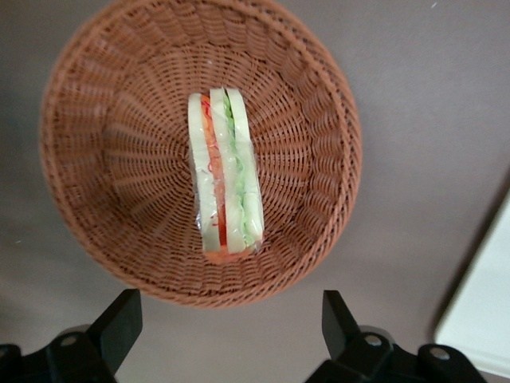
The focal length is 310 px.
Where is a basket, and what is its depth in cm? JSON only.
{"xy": [96, 175], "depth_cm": 32.1}
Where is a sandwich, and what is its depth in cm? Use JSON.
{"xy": [223, 183], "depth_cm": 24.8}
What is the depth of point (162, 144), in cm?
31.6
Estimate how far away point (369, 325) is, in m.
0.367
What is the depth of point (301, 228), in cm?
31.0
